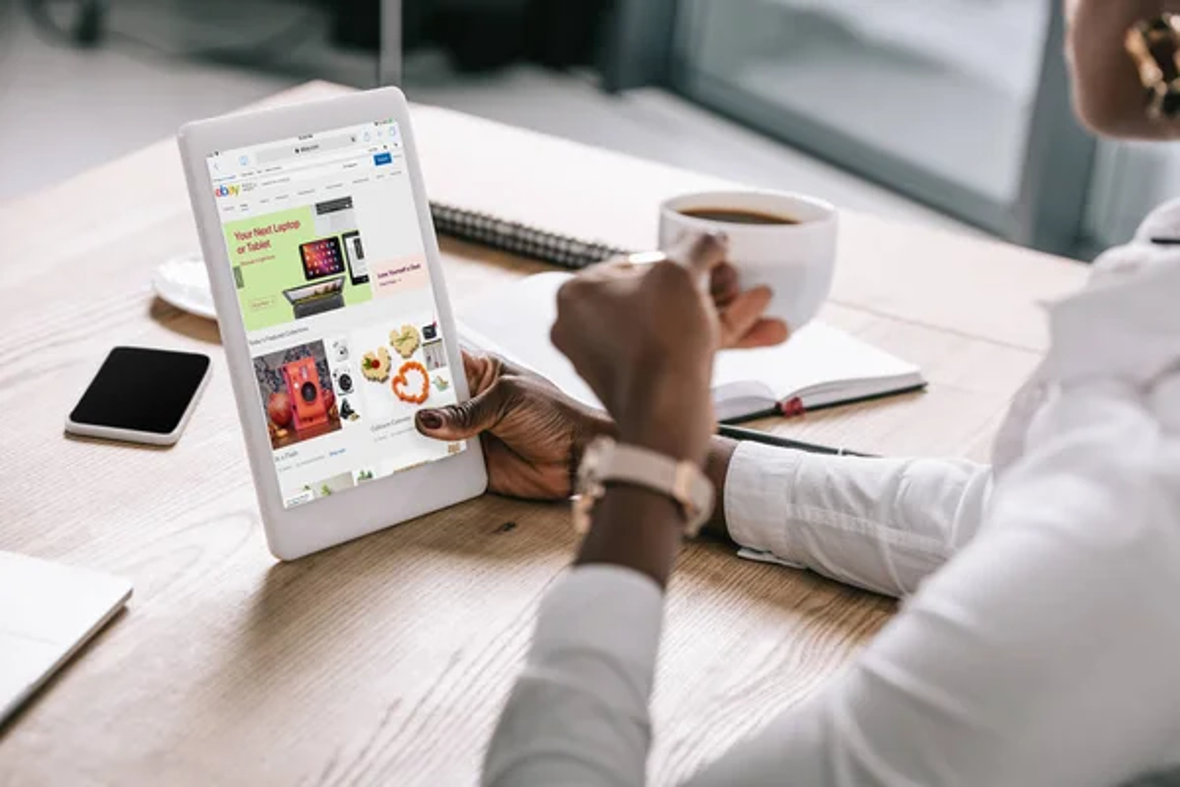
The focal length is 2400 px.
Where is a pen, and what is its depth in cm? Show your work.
Position in the image: (785, 441)
Opposite edges: (718, 429), (878, 457)
Span in pixels = sqrt((878 - 718)^2 + (457 - 429)^2) = 162 px
Physical span ≈ 8.3 cm
Depth = focal length * physical span / span in pixels = 2400 * 8.3 / 162 = 123.0 cm
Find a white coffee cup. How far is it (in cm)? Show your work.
Position in the image: (767, 244)
Opposite edges: (669, 199), (830, 276)
Span in pixels = sqrt((830 - 669)^2 + (276 - 199)^2) = 178 px
Physical span ≈ 8.0 cm
Depth = focal length * physical span / span in pixels = 2400 * 8.0 / 178 = 107.9 cm
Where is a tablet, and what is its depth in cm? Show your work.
Position in the image: (329, 313)
Opposite edges: (294, 109), (368, 530)
Span in pixels = sqrt((368 - 294)^2 + (530 - 109)^2) = 427 px
Physical span ≈ 20.0 cm
Depth = focal length * physical span / span in pixels = 2400 * 20.0 / 427 = 112.4 cm
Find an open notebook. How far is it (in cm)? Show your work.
Position in the image: (734, 376)
Opposite edges: (459, 321), (919, 388)
Span in pixels = sqrt((919 - 459)^2 + (388 - 321)^2) = 465 px
Physical span ≈ 25.4 cm
Depth = focal length * physical span / span in pixels = 2400 * 25.4 / 465 = 131.1 cm
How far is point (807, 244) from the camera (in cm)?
107.1
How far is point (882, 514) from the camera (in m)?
1.148
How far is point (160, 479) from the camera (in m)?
1.181
